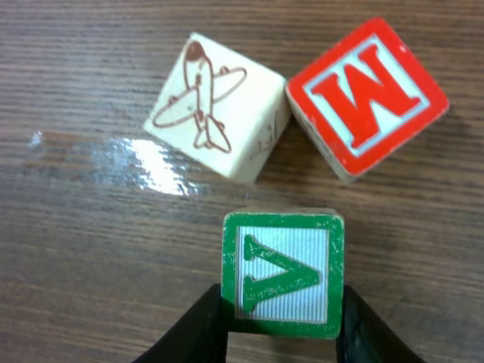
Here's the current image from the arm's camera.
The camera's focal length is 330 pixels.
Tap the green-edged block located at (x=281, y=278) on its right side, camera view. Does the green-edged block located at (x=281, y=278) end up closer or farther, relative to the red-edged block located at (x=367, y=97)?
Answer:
farther
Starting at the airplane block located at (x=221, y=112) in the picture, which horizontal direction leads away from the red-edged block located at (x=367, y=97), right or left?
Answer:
left
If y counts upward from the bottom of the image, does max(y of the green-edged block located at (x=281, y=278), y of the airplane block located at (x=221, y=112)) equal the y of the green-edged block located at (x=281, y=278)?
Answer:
no
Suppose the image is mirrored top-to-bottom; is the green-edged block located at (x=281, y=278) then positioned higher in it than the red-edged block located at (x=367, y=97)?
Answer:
yes
